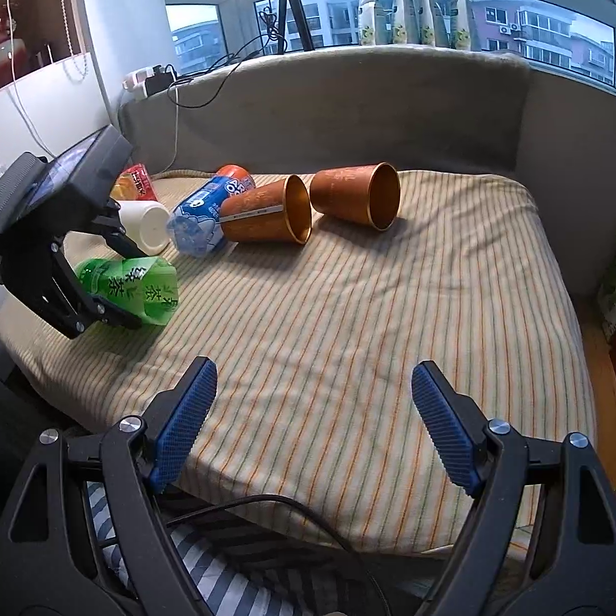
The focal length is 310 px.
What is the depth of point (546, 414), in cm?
14.1
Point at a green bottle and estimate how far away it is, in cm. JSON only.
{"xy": [142, 285], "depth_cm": 23.2}
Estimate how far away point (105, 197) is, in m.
0.14
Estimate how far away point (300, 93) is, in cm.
43.5
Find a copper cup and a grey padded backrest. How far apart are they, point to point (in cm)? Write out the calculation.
Copper cup: pixel (366, 193), depth ≈ 28.1 cm
Grey padded backrest: pixel (422, 108), depth ≈ 39.1 cm
Offset in the image plane ≈ 21.5 cm
Depth offset = 39.1 − 28.1 = 11.0 cm
Total distance = √(offset in the image plane² + depth offset²) = √(21.5² + 11.0²) = 24.2 cm
